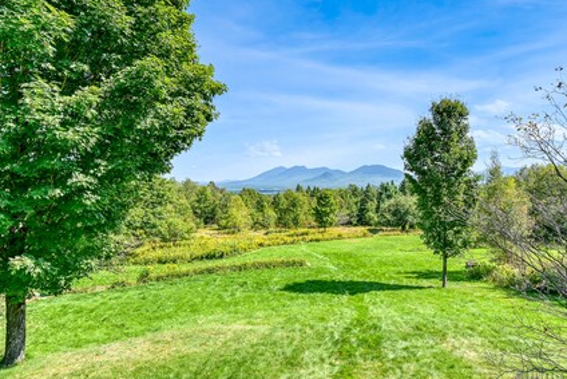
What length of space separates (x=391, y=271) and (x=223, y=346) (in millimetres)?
13697

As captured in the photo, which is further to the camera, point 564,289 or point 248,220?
point 248,220

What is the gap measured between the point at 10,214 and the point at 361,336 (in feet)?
31.2

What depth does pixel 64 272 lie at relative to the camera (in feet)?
26.6

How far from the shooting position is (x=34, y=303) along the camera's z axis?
16228 millimetres

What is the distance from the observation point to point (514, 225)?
364cm

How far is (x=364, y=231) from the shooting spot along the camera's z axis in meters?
45.3

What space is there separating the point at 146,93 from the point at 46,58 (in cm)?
200

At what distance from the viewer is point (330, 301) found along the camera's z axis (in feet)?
45.6

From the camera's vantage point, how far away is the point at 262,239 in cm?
3676

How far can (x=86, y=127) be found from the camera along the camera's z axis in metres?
7.13

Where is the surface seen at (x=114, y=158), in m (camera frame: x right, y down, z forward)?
(-4.05, -0.75, 8.19)

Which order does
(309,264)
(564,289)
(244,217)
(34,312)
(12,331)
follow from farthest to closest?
(244,217), (309,264), (34,312), (12,331), (564,289)

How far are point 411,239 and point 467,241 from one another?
22.0m

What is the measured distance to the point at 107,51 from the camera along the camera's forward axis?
27.2 ft

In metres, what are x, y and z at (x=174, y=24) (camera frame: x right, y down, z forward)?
(-3.12, -4.84, 9.68)

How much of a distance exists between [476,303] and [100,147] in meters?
14.3

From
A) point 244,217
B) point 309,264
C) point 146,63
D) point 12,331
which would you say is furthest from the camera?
point 244,217

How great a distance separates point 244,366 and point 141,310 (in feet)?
26.6

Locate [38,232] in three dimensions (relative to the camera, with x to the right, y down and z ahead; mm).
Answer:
(-5497, 970, 7805)

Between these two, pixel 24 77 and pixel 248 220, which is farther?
pixel 248 220

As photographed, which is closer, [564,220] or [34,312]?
[564,220]

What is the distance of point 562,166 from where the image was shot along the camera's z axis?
3.34 meters
